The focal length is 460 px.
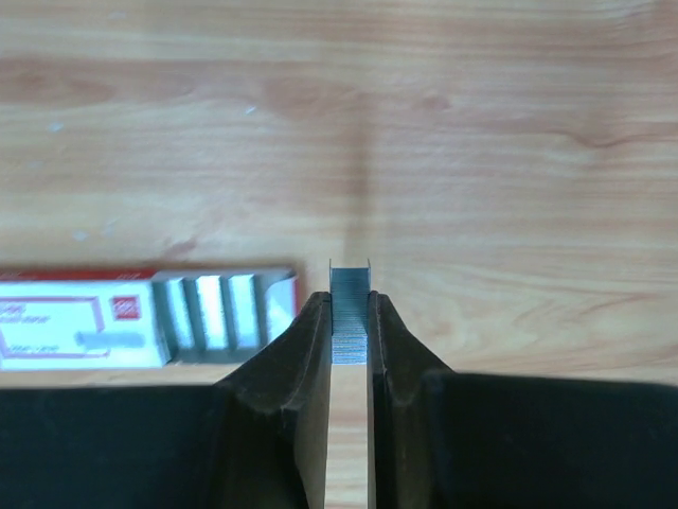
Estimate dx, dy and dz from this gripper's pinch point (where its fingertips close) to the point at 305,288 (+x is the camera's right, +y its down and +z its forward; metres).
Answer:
(-0.010, -0.003, 0.032)

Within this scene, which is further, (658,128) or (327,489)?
(327,489)

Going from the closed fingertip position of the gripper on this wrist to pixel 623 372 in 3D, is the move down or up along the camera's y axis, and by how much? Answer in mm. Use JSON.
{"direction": "down", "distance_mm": 35}

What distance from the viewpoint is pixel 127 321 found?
0.571 feet

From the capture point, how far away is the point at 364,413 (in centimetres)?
20.5

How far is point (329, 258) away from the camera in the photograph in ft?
0.58

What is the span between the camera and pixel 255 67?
15.1 centimetres

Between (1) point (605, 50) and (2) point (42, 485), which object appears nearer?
(2) point (42, 485)

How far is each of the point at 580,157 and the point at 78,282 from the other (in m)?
0.19

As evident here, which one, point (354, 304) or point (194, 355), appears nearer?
point (354, 304)

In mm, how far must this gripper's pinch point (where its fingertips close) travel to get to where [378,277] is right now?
37

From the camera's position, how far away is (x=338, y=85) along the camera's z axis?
153 mm

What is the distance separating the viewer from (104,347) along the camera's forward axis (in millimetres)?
178

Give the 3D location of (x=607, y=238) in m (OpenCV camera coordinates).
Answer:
(0.104, -0.006, 0.172)

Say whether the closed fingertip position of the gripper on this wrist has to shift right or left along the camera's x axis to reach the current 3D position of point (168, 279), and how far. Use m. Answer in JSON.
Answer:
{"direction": "left", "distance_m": 0.061}

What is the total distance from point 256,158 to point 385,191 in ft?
0.16

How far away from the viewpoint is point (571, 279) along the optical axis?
0.587 feet

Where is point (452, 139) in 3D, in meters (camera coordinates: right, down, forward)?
(0.040, -0.041, 0.159)

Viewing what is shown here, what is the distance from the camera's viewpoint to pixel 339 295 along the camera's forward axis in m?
0.14

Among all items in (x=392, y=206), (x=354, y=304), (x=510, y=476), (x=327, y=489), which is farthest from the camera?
(x=327, y=489)

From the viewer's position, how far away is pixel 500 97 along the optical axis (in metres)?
0.15

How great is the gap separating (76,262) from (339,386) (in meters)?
0.12

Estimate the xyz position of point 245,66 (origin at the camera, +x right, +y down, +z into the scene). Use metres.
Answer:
(-0.031, -0.063, 0.151)

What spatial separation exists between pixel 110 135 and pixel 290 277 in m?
0.08

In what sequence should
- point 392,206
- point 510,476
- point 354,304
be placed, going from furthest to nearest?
point 392,206 > point 354,304 > point 510,476

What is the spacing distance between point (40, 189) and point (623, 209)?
217mm

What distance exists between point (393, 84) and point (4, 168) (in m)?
0.14
